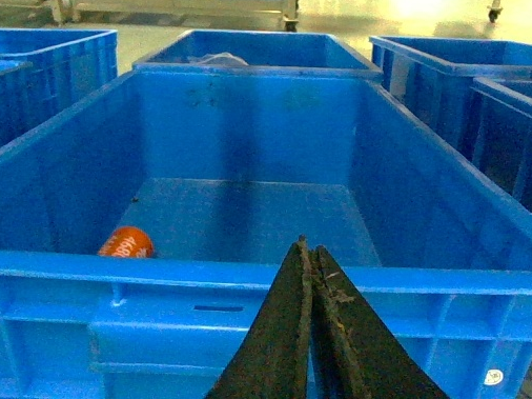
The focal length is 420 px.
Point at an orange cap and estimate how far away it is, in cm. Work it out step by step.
Position in the image: (127, 242)
Endpoints: (106, 241), (151, 241)
Size in the image = 151 − 106 = 45 px
Real size ≈ 4.4 cm
Depth = focal length × real size / size in the image = 420 × 4.4 / 45 = 41.1 cm
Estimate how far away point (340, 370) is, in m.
0.068
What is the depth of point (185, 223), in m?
0.509
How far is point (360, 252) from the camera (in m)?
0.464
